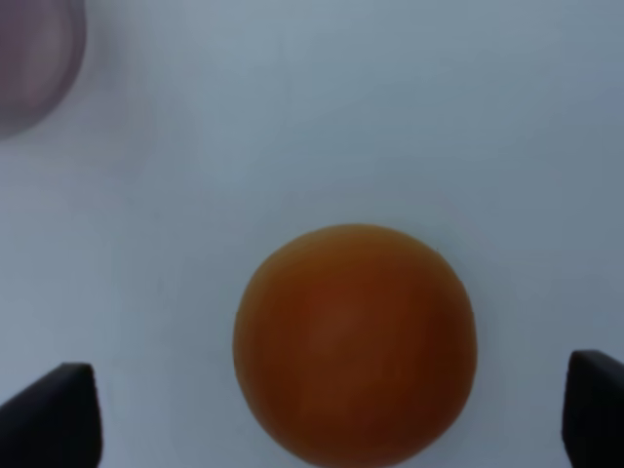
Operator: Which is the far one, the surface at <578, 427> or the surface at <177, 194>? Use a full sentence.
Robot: In terms of distance to the camera, between the surface at <578, 427> and the surface at <177, 194> the larger belongs to the surface at <177, 194>.
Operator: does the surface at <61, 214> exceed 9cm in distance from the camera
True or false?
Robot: true
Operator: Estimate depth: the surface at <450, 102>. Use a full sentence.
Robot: In camera coordinates, the surface at <450, 102> has a depth of 17.6cm.
